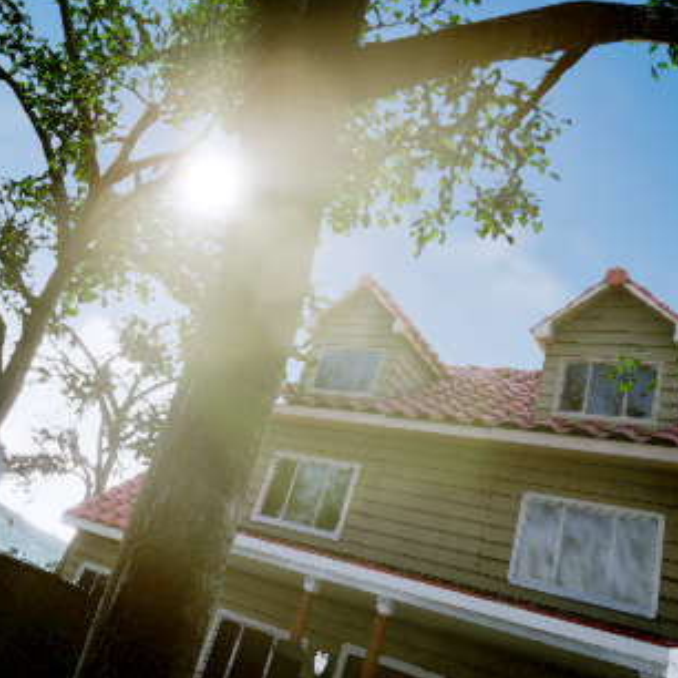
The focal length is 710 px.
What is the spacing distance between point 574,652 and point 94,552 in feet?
38.3

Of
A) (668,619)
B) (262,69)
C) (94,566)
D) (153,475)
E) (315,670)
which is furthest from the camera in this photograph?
(94,566)

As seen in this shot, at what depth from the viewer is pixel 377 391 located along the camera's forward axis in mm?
13923

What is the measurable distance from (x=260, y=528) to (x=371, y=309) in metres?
4.93

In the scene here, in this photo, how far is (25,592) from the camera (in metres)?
8.68

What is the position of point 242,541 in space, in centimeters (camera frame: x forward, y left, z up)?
(1114, 152, -306)

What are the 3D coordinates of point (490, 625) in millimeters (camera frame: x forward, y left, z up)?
(8939, -1769, -3366)

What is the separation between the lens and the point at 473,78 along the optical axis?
825 cm

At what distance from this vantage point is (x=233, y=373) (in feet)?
12.0

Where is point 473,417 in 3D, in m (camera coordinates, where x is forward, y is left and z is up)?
(12.51, -2.26, -1.29)

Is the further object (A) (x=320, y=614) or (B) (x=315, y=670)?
(A) (x=320, y=614)

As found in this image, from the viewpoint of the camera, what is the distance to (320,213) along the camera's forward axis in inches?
165

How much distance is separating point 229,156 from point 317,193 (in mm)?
18309

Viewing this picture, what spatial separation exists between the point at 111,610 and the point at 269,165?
2.29 m

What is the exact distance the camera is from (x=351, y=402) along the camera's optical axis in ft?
44.4

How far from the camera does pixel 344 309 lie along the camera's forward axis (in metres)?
15.5

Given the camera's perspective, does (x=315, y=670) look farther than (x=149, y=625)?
Yes

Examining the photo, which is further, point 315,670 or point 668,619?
point 315,670

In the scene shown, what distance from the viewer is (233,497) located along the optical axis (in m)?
3.53

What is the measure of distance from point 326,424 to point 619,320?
219 inches

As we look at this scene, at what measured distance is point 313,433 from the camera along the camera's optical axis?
46.5 ft

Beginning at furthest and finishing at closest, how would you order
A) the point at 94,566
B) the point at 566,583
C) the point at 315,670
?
the point at 94,566
the point at 315,670
the point at 566,583

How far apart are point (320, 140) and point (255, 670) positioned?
10.5m
